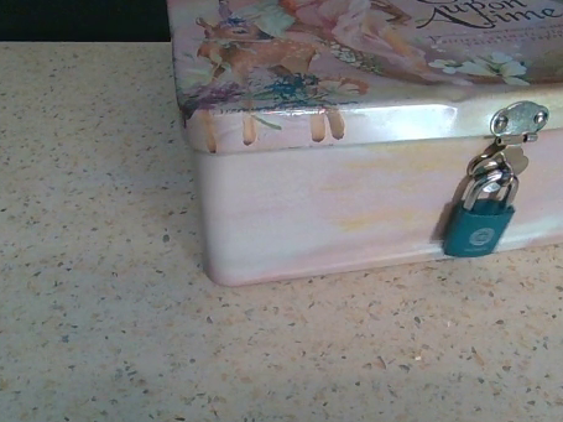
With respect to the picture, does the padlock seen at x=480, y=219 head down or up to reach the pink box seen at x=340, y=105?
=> up
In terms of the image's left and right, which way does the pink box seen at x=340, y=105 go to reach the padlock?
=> right
